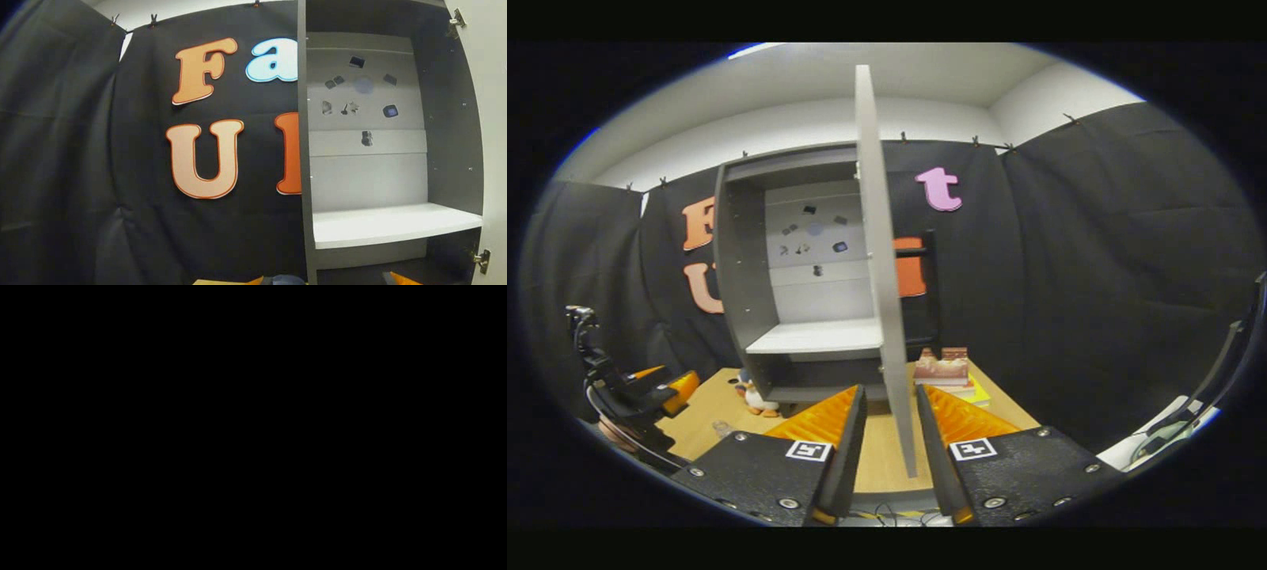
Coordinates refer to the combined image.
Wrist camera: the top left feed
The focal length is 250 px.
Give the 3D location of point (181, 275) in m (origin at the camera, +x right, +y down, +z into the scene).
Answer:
(-0.357, 0.616, 0.886)

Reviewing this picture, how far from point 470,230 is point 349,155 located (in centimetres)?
38.3

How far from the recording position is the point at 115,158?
95.7 centimetres

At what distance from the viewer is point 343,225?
1.380 ft

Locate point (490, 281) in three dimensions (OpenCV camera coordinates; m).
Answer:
(0.405, 0.282, 0.209)

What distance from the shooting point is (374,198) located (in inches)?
23.04

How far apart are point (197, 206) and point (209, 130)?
0.315 meters

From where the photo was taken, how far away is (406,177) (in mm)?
571

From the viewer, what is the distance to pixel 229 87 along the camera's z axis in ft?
3.052

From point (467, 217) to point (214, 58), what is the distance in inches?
41.24

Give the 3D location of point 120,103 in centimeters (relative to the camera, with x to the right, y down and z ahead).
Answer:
(-63.8, -21.7, 102.3)

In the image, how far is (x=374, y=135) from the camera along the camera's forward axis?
609 millimetres

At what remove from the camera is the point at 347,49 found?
67.1cm

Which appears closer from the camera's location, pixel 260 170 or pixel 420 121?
pixel 420 121

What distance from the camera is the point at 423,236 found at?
304 millimetres

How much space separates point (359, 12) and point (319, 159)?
0.462 m

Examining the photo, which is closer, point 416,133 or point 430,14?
point 430,14

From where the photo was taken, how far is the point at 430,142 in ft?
1.783

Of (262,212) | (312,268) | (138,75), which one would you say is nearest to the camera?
(312,268)

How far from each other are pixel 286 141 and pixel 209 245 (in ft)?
1.711

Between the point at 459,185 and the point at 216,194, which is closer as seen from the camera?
the point at 459,185

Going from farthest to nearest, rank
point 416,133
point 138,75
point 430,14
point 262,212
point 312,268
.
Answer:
point 138,75 → point 262,212 → point 416,133 → point 430,14 → point 312,268

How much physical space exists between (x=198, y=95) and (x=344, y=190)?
2.232 ft
